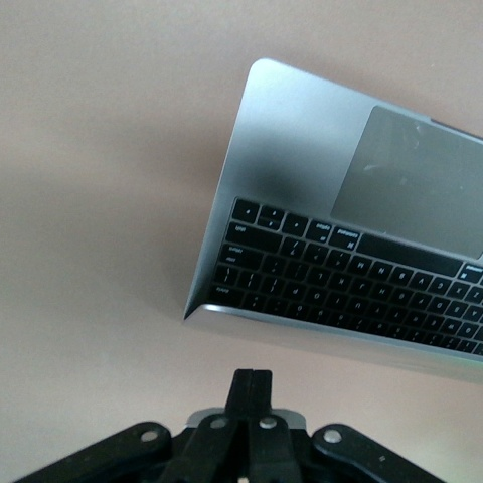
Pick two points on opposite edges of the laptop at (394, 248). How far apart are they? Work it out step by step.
Physical size: about 19.0 cm
Opposite edges: (369, 339), (430, 118)
Size in the image = sqrt((430 - 369)^2 + (339 - 118)^2) = 229 px
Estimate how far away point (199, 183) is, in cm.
27.5
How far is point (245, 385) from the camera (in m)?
0.145
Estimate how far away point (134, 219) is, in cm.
28.2
